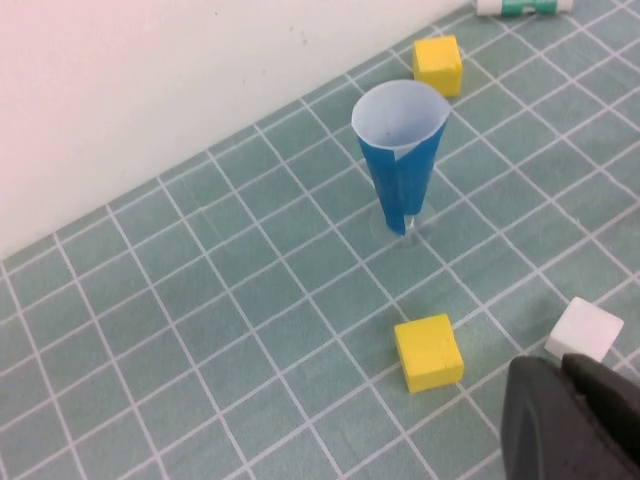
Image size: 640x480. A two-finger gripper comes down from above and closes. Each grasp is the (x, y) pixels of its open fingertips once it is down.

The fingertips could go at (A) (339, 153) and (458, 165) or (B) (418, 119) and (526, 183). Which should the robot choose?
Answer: A

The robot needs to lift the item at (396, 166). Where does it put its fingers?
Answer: [[340, 150], [465, 139]]

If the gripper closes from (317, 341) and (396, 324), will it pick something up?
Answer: No

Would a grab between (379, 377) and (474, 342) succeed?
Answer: Yes

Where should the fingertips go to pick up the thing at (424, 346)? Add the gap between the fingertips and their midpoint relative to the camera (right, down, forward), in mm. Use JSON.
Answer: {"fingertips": [[386, 370], [469, 350]], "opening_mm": 59, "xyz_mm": [73, 79, 422]}

